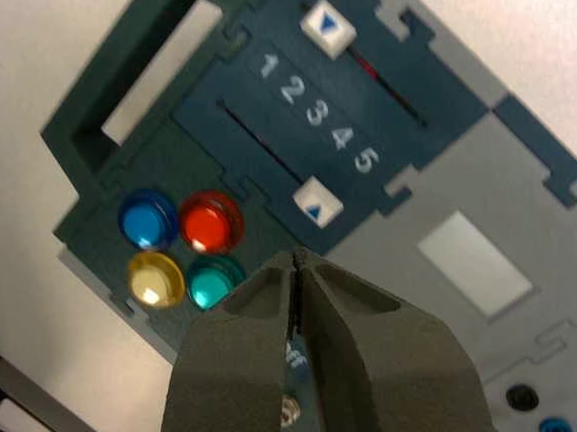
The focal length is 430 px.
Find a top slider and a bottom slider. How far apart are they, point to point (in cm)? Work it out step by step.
Top slider: at (326, 28), depth ≈ 16.5 cm
Bottom slider: at (318, 202), depth ≈ 18.7 cm
Gap across the image ≈ 6.7 cm
Depth gap = 18.7 - 16.5 = 2.2 cm
Total distance = √(gap across the image² + depth gap²) = √(6.7² + 2.2²) = 7.1 cm
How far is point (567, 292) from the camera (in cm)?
18.9
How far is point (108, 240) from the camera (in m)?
0.229
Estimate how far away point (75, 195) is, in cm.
32.9
